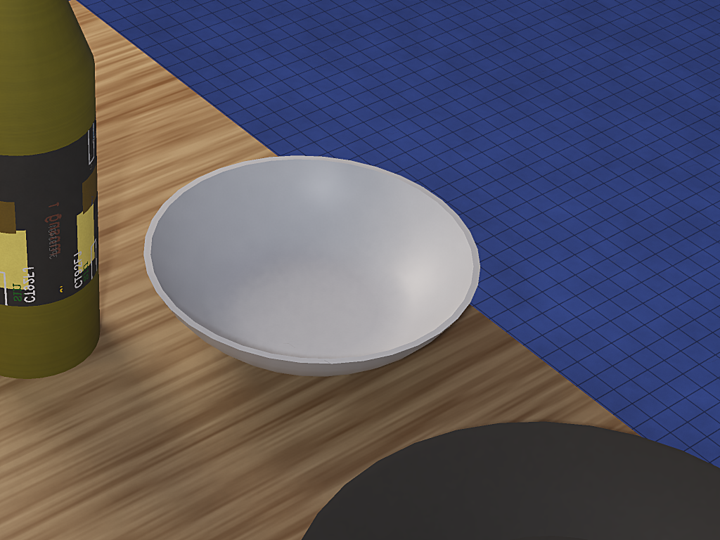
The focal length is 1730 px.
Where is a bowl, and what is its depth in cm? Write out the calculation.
Position in the image: (311, 264)
Opposite edges: (145, 242), (475, 289)
Span in pixels = √((475 − 145)² + (289 − 242)²) = 333 px
Actual span ≈ 14.5 cm
Distance from the camera = focal length × actual span ÷ span in pixels = 1730 × 14.5 ÷ 333 = 75.3 cm
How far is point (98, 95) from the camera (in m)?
0.909
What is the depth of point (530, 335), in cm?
203.2
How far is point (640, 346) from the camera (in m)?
2.032
